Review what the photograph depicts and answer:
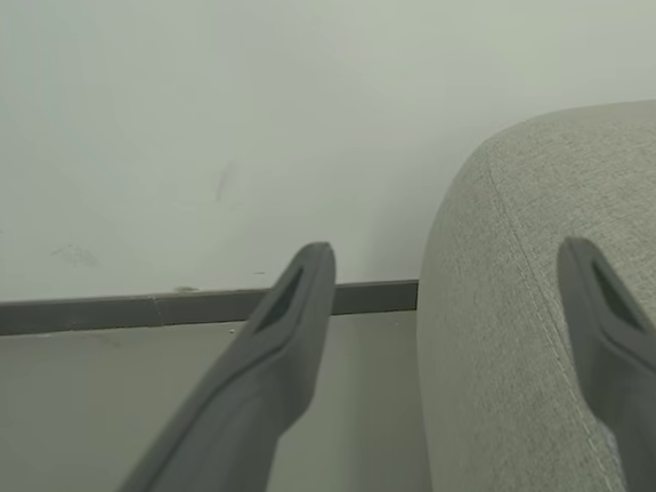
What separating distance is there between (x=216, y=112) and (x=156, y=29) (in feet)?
0.293

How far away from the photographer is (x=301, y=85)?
0.580m

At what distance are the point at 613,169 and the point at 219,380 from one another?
0.261m

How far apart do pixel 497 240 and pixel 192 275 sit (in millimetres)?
502

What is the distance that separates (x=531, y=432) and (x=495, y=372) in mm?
43

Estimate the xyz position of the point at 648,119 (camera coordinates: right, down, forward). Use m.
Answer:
(0.192, -0.078, 0.318)

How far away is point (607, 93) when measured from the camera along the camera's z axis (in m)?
0.559

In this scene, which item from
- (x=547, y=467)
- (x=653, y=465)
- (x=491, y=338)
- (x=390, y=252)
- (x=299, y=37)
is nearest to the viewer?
(x=653, y=465)

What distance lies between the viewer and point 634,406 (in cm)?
7.1

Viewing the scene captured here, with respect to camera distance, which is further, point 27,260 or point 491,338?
point 27,260

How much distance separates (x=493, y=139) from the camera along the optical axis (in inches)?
14.65

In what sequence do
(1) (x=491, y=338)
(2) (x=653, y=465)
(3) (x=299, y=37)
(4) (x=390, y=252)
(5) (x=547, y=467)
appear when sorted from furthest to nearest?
(4) (x=390, y=252) → (3) (x=299, y=37) → (1) (x=491, y=338) → (5) (x=547, y=467) → (2) (x=653, y=465)

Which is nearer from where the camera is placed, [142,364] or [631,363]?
[631,363]

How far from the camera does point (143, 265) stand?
2.336 ft

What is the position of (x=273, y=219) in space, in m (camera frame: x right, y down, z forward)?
(-0.061, -0.029, 0.670)

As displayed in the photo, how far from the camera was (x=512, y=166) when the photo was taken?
32.3 centimetres

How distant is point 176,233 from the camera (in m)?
0.686

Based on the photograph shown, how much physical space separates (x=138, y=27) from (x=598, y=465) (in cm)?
54.2

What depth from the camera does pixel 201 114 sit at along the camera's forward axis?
0.604 meters

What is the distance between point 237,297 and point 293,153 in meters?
0.213

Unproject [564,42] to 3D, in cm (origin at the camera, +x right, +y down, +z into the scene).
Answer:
(23.1, -20.1, 53.6)

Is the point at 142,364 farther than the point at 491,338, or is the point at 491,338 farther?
the point at 142,364

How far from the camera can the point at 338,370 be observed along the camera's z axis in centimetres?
67.3
